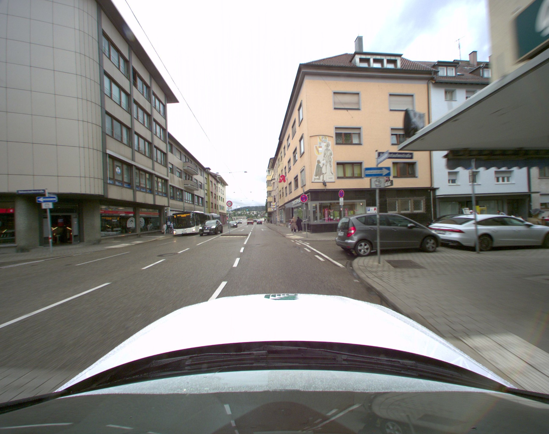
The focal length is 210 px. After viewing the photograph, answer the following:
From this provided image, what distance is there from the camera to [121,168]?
57.3 feet

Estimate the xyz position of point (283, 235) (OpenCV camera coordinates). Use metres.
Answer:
(0.43, 1.78, 18.24)

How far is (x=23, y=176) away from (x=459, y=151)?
2157cm

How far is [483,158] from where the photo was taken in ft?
15.9

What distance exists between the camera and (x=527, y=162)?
510 cm

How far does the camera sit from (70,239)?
683 inches

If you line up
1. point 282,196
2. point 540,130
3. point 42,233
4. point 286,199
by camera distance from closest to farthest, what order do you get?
point 540,130 → point 42,233 → point 286,199 → point 282,196

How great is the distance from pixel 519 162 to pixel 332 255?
18.2 feet

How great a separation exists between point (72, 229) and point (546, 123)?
1021 inches

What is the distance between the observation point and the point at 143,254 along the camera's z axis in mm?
9424

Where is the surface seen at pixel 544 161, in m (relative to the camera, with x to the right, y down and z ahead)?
(6.65, -1.33, 5.13)

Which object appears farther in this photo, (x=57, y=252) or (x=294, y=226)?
(x=294, y=226)

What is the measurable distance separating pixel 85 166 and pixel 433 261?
1990 centimetres

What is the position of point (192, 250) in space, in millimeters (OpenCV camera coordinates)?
(-4268, 1673, 10142)

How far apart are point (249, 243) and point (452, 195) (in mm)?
19271

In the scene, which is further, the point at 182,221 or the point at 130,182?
the point at 182,221

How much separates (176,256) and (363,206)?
1621 cm

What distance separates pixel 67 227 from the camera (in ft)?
56.2

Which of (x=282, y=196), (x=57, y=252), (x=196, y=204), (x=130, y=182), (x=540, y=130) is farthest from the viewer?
(x=196, y=204)

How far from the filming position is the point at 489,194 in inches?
769

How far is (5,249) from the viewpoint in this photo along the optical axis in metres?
12.5

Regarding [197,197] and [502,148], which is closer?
[502,148]

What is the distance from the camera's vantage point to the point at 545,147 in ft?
15.8
